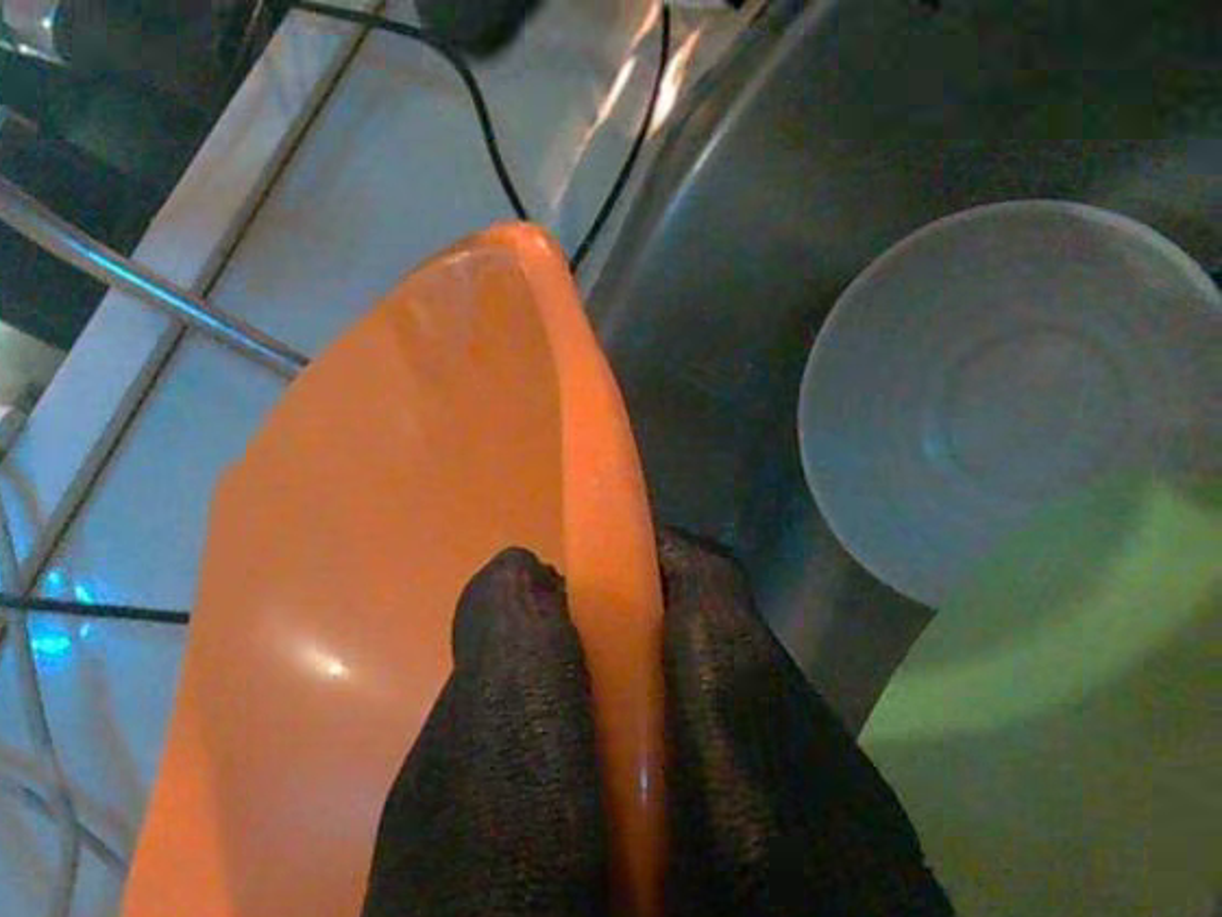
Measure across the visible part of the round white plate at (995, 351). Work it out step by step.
True size ≈ 12.8 cm
Edge pixels: (933, 223), (1065, 493)
Apparent size = √((1065 - 933)² + (493 - 223)²) = 301 px
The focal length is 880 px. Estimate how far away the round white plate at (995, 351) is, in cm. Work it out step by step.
Distance from the camera = focal length · true size / apparent size = 880 · 12.8 / 301 = 37.4 cm
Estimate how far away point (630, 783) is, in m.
0.070
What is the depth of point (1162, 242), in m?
0.304
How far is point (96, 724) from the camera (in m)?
0.461
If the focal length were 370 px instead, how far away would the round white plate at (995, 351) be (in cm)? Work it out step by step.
Distance from the camera = focal length · true size / apparent size = 370 · 12.8 / 301 = 15.7 cm
